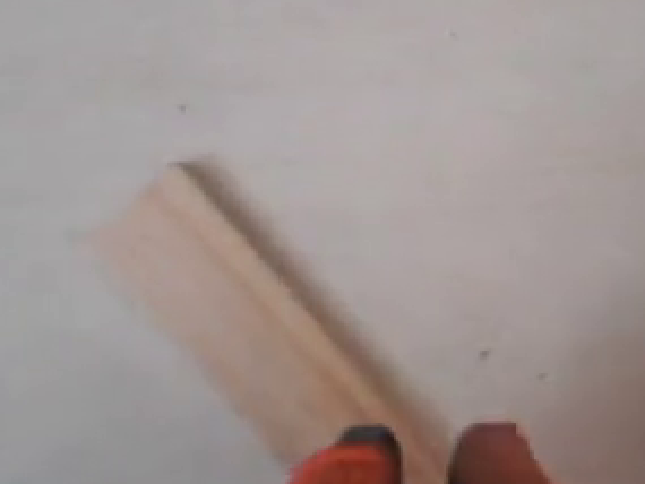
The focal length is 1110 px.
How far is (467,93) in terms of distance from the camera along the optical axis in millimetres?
182

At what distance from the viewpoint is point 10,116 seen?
6.60 inches

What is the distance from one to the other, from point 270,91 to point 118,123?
23mm

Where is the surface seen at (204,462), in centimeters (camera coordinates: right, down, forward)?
(-1.8, 3.4, 17.4)

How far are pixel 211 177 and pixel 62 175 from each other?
22 mm

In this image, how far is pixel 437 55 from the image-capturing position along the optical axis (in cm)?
18.0

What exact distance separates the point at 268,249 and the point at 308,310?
1.2 centimetres

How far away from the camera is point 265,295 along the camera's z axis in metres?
0.174

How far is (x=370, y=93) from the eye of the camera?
0.585 ft

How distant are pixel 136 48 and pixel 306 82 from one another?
2.6 centimetres

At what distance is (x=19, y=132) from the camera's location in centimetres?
16.8

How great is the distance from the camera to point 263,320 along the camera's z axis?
0.175m

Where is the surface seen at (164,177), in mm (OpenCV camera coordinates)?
(-24, -10, 172)

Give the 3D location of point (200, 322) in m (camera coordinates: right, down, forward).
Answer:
(-0.019, 0.012, 0.174)

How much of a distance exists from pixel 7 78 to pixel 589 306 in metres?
0.099

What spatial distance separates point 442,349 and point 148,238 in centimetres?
5.0

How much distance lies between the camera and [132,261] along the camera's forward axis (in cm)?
17.2

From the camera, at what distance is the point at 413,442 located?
7.05 inches
